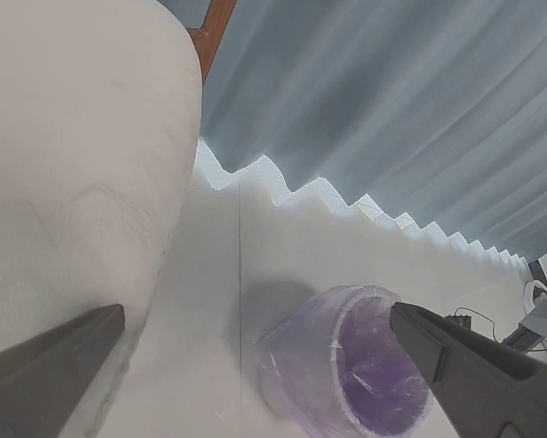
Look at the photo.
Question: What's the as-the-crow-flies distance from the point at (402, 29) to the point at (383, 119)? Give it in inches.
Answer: Around 10.9in.

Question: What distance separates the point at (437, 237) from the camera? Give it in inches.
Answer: Around 47.4in.

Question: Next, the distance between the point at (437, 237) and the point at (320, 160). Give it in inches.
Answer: Around 32.5in.

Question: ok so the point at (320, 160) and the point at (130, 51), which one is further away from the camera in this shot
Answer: The point at (320, 160).

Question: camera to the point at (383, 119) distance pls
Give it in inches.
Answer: Around 28.2in.

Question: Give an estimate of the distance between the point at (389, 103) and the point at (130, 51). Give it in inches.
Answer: Around 20.9in.

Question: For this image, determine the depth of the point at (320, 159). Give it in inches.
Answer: Around 27.6in.

